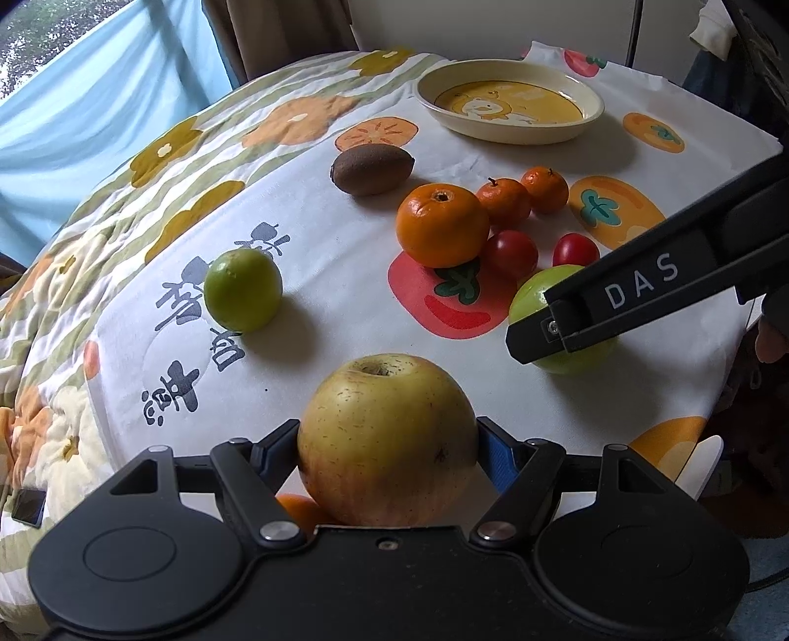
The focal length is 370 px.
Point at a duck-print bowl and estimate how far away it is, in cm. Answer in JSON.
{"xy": [497, 101], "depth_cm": 33.0}
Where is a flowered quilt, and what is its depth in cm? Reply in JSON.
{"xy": [269, 121], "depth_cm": 78.2}
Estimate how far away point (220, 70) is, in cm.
108.1
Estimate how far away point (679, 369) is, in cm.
16.8
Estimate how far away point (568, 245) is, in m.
0.197
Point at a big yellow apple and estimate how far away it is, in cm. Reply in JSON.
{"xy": [387, 432], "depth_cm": 10.8}
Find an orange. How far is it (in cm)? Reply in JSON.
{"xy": [442, 226], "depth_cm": 20.0}
